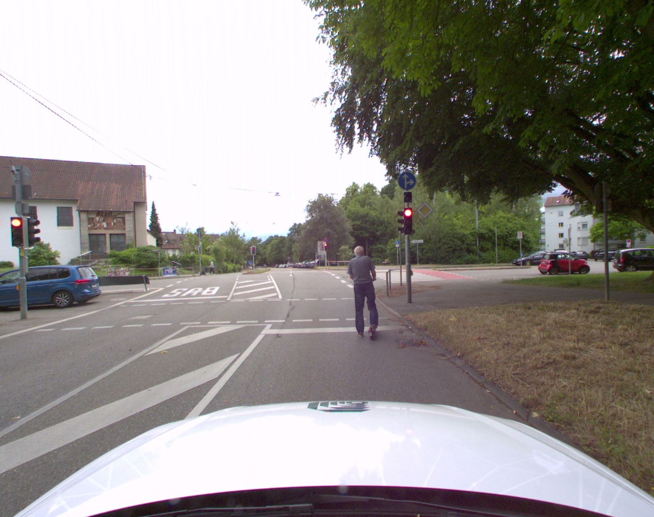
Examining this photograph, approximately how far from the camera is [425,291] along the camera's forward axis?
15.4 meters

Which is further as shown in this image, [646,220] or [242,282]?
[242,282]

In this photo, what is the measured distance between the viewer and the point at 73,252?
42.8 m

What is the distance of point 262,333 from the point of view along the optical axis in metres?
7.80

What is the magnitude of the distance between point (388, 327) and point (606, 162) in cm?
1339

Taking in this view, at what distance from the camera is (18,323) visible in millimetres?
10616

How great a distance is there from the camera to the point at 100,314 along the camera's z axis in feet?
39.2

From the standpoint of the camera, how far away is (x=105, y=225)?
42815 mm

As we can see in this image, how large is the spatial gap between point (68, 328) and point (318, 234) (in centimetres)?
4350

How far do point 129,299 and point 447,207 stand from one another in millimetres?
34181

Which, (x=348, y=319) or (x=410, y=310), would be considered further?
(x=410, y=310)

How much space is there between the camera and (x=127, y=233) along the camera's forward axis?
141ft

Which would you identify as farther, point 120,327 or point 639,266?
point 639,266

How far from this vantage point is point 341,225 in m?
52.5

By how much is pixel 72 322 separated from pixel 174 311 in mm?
2656

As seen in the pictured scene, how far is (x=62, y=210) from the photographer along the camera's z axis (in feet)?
140

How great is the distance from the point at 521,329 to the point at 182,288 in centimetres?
1856

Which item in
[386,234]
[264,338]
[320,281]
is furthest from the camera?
[386,234]

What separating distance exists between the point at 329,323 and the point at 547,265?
21.9m

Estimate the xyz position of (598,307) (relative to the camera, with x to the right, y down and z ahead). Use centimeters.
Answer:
(570, 101, 770)

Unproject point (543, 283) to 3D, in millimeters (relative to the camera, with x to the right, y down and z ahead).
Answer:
(9114, 1056, 15464)

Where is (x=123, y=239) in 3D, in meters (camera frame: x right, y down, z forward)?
(-23.81, -2.16, 43.85)

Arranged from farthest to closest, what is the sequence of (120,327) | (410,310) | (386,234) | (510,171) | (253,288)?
(386,234), (253,288), (510,171), (410,310), (120,327)
